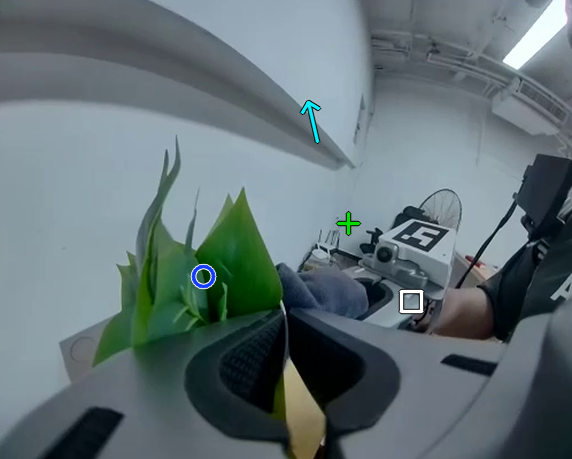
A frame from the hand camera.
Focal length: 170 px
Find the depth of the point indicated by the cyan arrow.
Approximately 615 mm.
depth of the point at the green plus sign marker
Approximately 2666 mm.
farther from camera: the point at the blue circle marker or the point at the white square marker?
The point at the white square marker is the farther one.
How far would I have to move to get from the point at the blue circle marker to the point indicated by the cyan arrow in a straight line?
That's roughly 770 mm.
